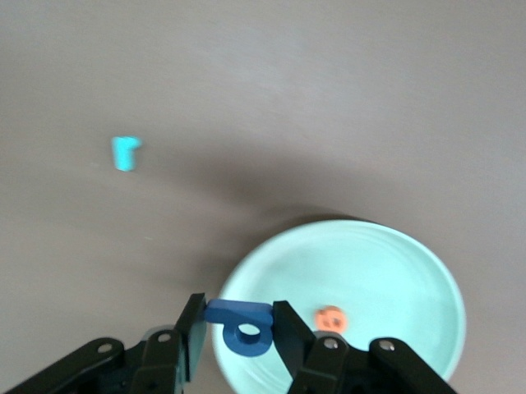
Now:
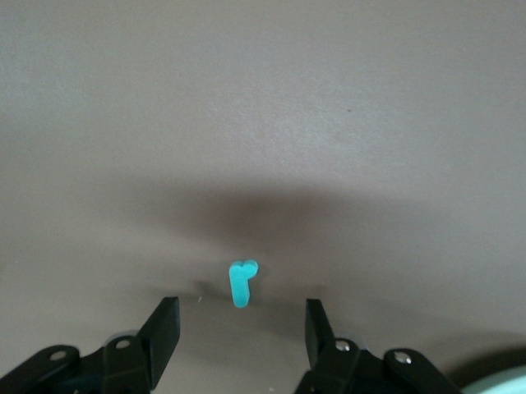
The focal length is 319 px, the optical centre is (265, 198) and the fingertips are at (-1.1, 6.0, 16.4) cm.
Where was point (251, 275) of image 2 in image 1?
[134, 147]
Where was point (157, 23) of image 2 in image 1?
out of view
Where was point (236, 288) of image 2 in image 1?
[119, 155]
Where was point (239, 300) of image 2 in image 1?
[122, 164]
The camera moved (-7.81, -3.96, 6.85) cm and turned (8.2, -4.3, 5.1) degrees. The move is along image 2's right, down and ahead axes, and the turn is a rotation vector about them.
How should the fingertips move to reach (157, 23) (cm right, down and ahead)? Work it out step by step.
In image 1: out of view, so can't triangulate
Depth ≈ 18.0 cm
Right of the camera = (x - centre x) · depth / focal length = (157 - 265) · 18.0 / 319 = -6.1 cm
Down from the camera = (y - centre y) · depth / focal length = (23 - 198) · 18.0 / 319 = -9.9 cm
Offset = (right, down, depth) - fingertips = (-6.1, -9.9, 18.0) - (-1.1, 6.0, 16.4) = (-5.0, -15.9, 1.6) cm
Between the fingers? no
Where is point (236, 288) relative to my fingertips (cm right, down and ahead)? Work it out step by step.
In image 1: (119, 155)
Lens distortion: small
Corrected for the turn = (119, 155) rotated by (-8.2, 4.3, -5.1) degrees = (147, 213)
Parallax in x = 147 - 236 = -89 px
Pixels from centre = 147 - 265 = -118 px
Depth = (focal length · move right - pixels from centre · move ahead) / parallax = (319 · (-7.81) - (-118) · 6.85) / (-89) = (-2491.39 - (-808.3)) / (-89) = -1683.09 / (-89) = 18.9 cm
Right of the camera = (x - centre x) · depth / focal length = (236 - 265) · 18.9 / 319 = -1.7 cm
Down from the camera = (y - centre y) · depth / focal length = (288 - 198) · 18.9 / 319 = 5.3 cm
Offset = (right, down, depth) - fingertips = (-1.7, 5.3, 18.9) - (-1.1, 6.0, 16.4) = (-0.6, -0.7, 2.5) cm
Between the fingers? no
